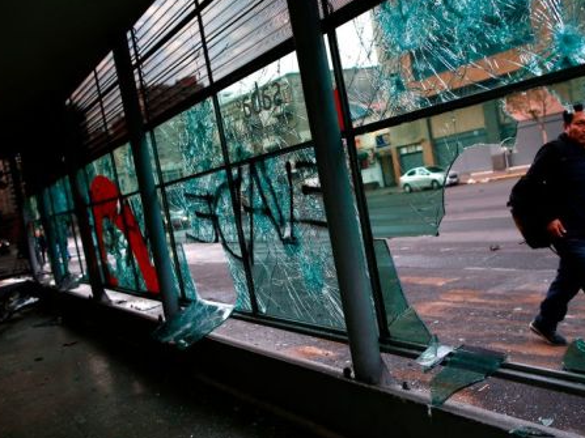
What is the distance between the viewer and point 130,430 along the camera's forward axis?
399 centimetres

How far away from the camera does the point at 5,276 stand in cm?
1524

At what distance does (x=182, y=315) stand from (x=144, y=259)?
154cm

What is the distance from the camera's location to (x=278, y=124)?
141 inches

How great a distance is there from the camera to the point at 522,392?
11.3 feet

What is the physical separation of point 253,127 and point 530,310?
11.6 ft

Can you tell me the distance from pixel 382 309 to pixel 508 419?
99 cm

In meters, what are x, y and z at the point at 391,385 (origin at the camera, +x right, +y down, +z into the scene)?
(0.57, 0.94, 2.81)

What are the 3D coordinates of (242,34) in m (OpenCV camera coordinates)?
(-0.35, -1.32, 3.60)

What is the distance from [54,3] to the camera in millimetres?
3967

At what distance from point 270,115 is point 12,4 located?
2.09 m

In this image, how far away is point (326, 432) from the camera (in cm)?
323

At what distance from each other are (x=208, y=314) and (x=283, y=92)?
7.66ft

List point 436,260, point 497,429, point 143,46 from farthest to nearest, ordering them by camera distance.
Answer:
1. point 436,260
2. point 143,46
3. point 497,429

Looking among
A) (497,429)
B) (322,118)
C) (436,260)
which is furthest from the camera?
(436,260)

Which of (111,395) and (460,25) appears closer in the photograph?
(460,25)

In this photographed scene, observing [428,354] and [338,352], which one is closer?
[428,354]

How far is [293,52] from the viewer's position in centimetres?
314

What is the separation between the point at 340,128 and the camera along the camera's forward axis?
2.80 m

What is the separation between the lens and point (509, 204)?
277 cm

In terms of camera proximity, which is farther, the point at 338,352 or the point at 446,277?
the point at 446,277

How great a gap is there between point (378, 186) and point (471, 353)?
1.05 metres

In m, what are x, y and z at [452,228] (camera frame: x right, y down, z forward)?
(3.72, 0.21, 11.36)
